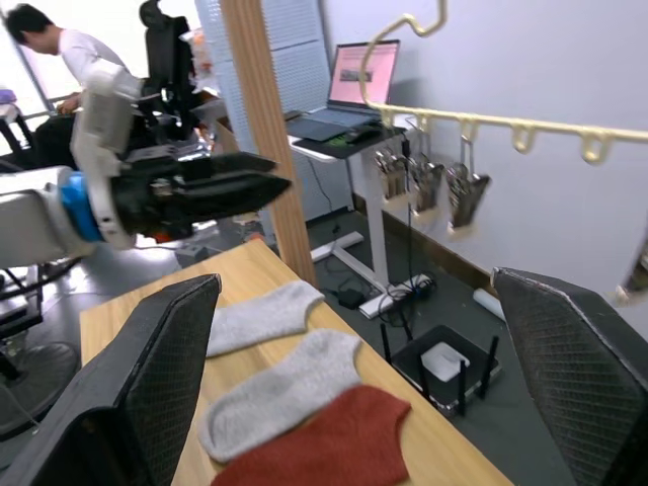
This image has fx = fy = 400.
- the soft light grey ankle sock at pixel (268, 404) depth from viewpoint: 15.3 inches
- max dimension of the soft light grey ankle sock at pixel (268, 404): 7.4 inches
